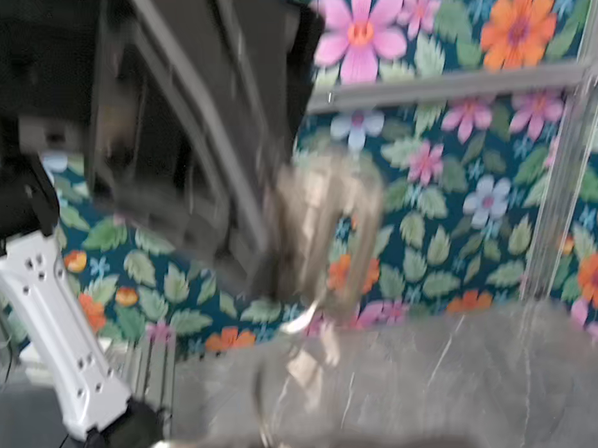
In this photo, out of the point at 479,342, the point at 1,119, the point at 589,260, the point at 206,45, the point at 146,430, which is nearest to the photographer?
the point at 206,45

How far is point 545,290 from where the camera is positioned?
35.30 inches

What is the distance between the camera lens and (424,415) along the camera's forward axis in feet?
2.013

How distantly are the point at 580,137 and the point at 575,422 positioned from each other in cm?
44.5

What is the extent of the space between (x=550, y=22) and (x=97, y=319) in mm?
878

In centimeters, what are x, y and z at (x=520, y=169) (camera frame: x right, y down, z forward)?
(39.3, -8.6, 82.6)

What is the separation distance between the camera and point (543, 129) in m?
0.807

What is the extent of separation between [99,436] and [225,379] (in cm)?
28.7

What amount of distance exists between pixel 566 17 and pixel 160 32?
823mm

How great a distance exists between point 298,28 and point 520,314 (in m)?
0.810

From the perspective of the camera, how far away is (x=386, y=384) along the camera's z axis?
0.669 metres

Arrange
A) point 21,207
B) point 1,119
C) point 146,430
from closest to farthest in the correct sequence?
point 1,119 < point 21,207 < point 146,430

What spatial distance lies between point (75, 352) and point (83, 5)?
0.391 metres

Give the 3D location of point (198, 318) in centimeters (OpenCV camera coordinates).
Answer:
(-19.0, 16.9, 79.1)

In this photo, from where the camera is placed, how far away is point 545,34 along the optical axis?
743 millimetres

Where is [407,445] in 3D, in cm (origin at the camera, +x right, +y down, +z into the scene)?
(14.4, 28.1, 56.8)

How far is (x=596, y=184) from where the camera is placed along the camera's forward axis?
0.785 m

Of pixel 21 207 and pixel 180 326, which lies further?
pixel 180 326

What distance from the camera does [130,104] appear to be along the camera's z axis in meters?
0.117

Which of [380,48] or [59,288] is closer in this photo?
[59,288]

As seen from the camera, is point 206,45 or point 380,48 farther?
point 380,48

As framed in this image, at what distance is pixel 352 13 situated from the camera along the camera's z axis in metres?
0.670

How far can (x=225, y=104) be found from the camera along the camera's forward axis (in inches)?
3.54
